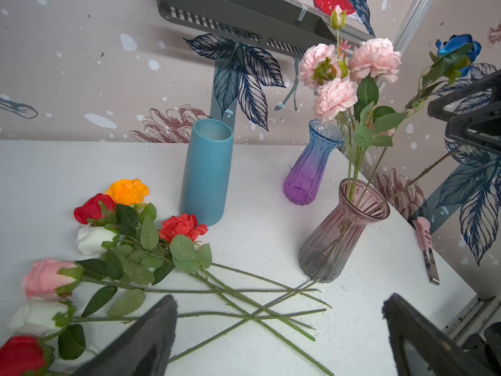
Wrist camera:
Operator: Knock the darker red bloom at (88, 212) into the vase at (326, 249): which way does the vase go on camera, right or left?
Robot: right
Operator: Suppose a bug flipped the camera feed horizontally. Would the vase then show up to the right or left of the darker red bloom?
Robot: left
